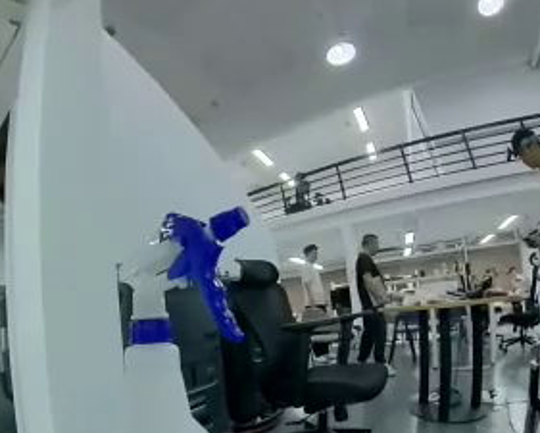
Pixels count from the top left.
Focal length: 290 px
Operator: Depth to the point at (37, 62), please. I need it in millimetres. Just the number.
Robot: 719
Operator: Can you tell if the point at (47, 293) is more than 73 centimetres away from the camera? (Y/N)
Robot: N
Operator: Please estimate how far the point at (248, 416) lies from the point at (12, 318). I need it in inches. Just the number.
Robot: 53.7
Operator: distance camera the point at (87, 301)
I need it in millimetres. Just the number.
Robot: 585
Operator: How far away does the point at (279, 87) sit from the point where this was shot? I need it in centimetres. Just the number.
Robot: 655.6
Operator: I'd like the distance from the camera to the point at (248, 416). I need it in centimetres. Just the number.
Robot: 139.6
